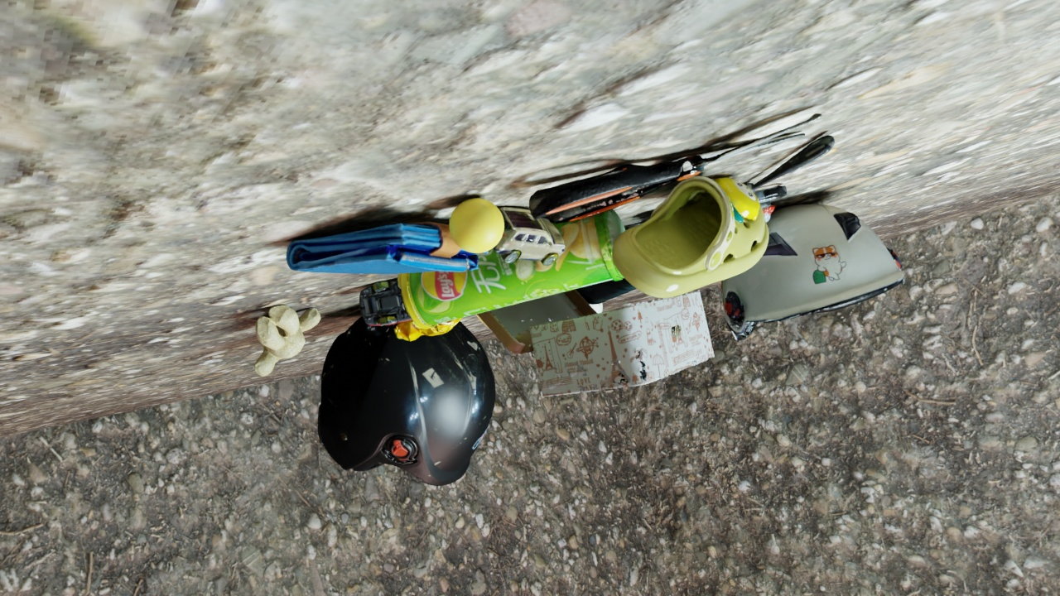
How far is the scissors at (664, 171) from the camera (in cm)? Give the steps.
Edge pixels: (540, 217), (822, 133)
Real span across the view: about 22.6 cm
Span in pixels = sqrt((822 - 540)^2 + (217 - 133)^2) = 294 px
Focal length: about 760 px
Distance = focal length * real span / span in pixels = 760 * 22.6 / 294 = 58.4 cm
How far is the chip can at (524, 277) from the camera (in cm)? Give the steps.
Edge pixels: (401, 291), (624, 230)
Real span across the view: about 22.3 cm
Span in pixels = sqrt((624 - 401)^2 + (291 - 230)^2) = 231 px
Distance = focal length * real span / span in pixels = 760 * 22.3 / 231 = 73.4 cm
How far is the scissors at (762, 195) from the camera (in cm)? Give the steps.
Edge pixels: (626, 226), (787, 193)
Real span across the view: about 18.4 cm
Span in pixels = sqrt((787 - 626)^2 + (226 - 193)^2) = 164 px
Distance = focal length * real span / span in pixels = 760 * 18.4 / 164 = 85.3 cm
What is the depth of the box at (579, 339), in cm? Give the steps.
Edge pixels: (502, 345), (707, 321)
Real span across the view: about 22.8 cm
Span in pixels = sqrt((707 - 502)^2 + (345 - 321)^2) = 206 px
Distance = focal length * real span / span in pixels = 760 * 22.8 / 206 = 84.1 cm
